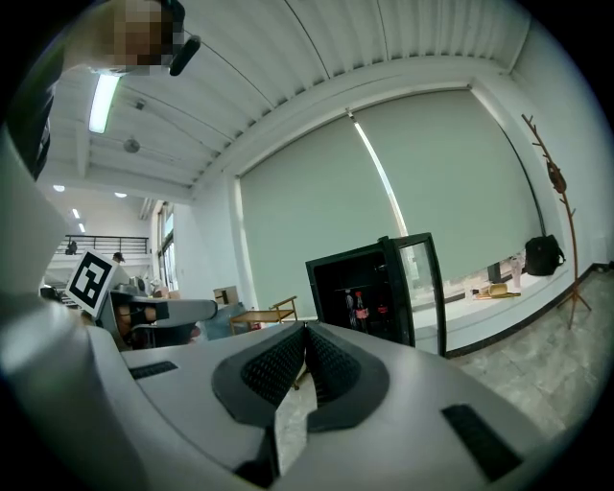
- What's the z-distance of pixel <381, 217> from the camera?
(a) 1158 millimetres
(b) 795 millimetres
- a
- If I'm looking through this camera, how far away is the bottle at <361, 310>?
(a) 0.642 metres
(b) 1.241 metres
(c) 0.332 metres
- a
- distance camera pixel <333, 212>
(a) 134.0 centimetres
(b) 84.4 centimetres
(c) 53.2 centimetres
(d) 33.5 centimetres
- a
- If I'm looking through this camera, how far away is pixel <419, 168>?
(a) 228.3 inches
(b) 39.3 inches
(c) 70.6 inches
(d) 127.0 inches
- b
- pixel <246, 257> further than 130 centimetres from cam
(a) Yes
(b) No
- a
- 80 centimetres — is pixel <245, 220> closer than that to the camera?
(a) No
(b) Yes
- a
